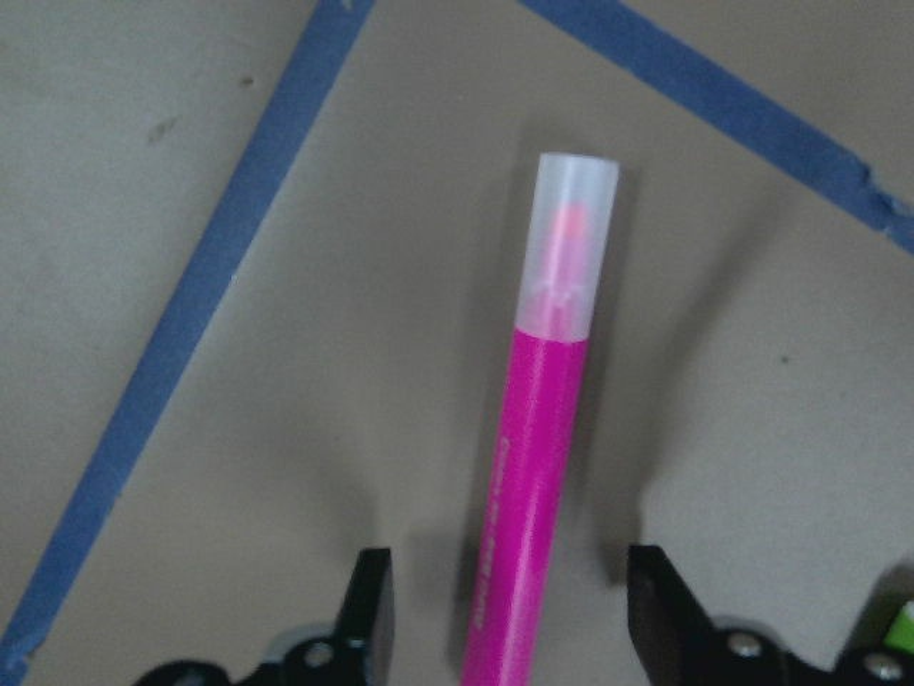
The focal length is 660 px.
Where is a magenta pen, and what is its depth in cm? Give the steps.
Pixel: (576, 186)
Endpoints: (501, 417), (572, 428)
Size in the image = √((572 − 501)² + (428 − 417)²) = 72 px
Physical size ≈ 1.5 cm
Distance = focal length × physical size ÷ size in the image = 660 × 1.5 ÷ 72 = 13.8 cm
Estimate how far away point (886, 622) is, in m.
0.154
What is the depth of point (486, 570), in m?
0.149
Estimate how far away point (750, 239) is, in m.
0.137
